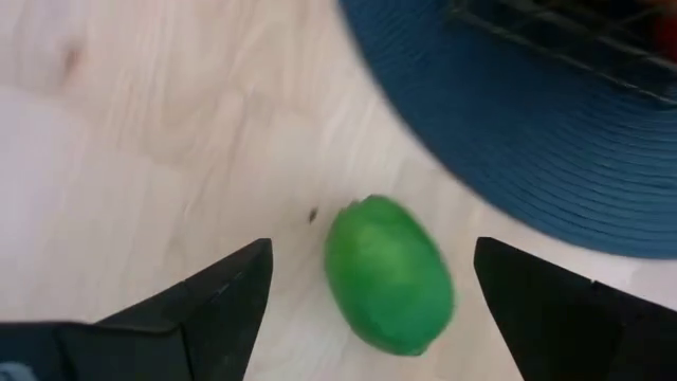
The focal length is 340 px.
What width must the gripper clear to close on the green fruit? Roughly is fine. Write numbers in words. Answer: forty-three millimetres
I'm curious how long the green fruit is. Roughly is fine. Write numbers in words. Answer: sixty-one millimetres
